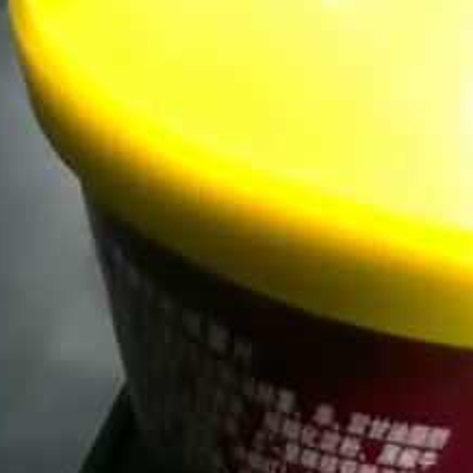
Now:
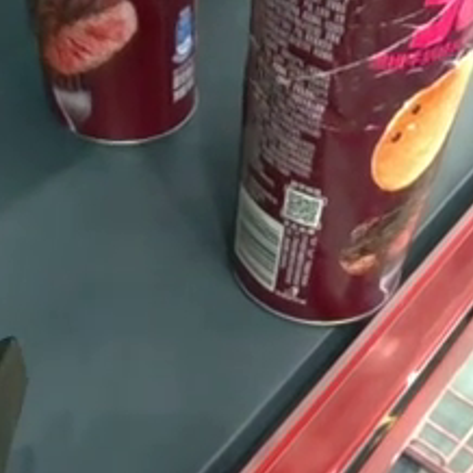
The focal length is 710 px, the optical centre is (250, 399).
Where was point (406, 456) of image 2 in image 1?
out of view
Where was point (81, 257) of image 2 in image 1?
out of view
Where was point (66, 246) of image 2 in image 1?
out of view
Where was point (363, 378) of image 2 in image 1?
out of view
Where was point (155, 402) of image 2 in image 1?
out of view
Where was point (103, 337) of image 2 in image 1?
out of view
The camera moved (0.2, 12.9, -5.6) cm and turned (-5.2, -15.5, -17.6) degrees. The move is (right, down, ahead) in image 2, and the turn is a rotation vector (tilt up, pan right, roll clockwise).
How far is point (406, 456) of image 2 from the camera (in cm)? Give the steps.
In image 1: out of view, so can't triangulate
Depth by eye ~ 116.1 cm
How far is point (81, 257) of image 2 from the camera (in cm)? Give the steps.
In image 1: out of view, so can't triangulate
Depth by eye ~ 27.0 cm
